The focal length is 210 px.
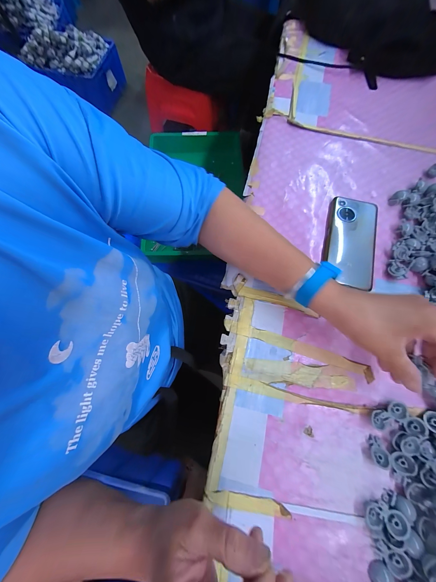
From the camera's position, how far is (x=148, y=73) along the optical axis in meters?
0.823

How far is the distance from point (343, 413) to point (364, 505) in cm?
9.9

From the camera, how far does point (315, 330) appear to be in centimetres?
31.1

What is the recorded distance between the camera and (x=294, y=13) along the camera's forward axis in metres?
0.567

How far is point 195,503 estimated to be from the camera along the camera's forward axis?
7.95 inches

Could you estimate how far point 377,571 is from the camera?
9.17 inches

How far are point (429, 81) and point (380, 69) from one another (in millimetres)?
115

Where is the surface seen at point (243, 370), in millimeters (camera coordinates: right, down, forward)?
(37, 114, 299)

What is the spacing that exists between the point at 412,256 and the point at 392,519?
34.9 centimetres

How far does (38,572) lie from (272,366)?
1.122 ft

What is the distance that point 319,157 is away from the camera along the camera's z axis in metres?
0.408

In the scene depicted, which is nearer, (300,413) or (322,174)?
(300,413)

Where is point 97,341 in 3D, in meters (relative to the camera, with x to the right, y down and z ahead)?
(-0.131, 0.055, 0.225)

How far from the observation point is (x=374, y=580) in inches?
9.08

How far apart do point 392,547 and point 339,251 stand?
1.215 feet

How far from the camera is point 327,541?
9.60 inches

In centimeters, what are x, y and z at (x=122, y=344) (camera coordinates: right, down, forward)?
(-11.5, 6.4, 25.1)

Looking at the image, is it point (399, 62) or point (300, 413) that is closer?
point (300, 413)

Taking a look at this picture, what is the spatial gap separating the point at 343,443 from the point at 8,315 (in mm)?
388

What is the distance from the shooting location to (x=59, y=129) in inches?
6.21

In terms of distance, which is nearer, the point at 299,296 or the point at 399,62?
the point at 299,296

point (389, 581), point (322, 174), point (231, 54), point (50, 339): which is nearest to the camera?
point (50, 339)

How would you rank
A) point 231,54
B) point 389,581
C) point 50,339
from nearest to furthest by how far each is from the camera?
point 50,339 < point 389,581 < point 231,54
